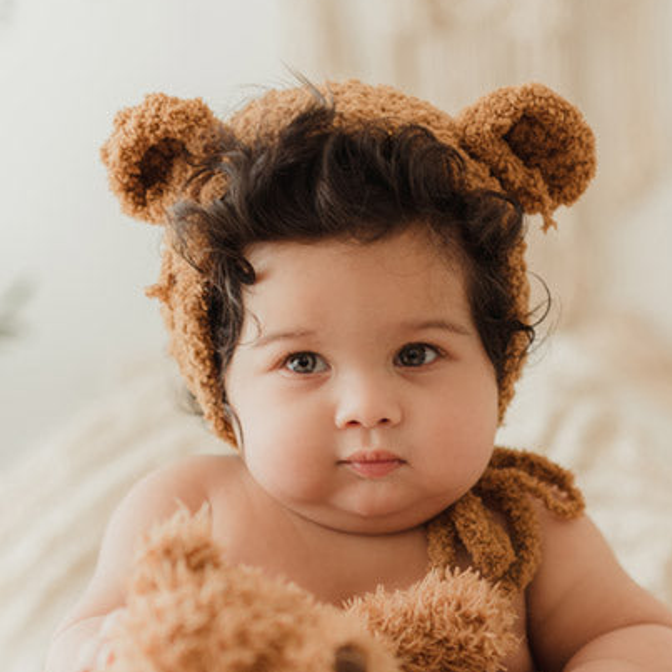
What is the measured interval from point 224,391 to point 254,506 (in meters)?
0.09

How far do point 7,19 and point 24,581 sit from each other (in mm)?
613

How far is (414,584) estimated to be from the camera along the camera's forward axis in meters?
0.90

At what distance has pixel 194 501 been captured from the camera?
0.95 metres

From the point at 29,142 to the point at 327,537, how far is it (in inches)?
34.5

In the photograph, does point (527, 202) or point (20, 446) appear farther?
point (20, 446)

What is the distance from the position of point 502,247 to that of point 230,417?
22 centimetres

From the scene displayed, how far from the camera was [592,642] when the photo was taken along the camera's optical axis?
0.94m

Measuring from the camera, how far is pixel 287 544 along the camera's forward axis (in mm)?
936

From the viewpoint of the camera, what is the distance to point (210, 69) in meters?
1.69

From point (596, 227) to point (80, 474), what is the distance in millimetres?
630

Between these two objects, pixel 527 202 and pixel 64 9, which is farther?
pixel 64 9

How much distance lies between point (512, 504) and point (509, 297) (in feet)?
0.44

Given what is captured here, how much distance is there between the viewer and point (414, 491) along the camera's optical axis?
91 cm

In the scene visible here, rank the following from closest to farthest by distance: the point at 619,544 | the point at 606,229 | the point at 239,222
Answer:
the point at 239,222, the point at 619,544, the point at 606,229

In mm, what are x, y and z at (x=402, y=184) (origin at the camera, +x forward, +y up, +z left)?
(896, 87, -39)

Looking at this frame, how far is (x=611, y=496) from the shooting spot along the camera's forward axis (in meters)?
1.49

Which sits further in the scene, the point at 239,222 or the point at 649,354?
the point at 649,354

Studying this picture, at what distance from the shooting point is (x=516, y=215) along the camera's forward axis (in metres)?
0.97

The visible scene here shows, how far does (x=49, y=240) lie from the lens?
169 cm

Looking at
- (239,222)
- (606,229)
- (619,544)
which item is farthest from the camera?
(606,229)

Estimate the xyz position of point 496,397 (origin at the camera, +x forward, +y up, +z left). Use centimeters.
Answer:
(95, -4, -10)

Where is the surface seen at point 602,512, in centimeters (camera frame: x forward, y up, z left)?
(148, -17, -26)
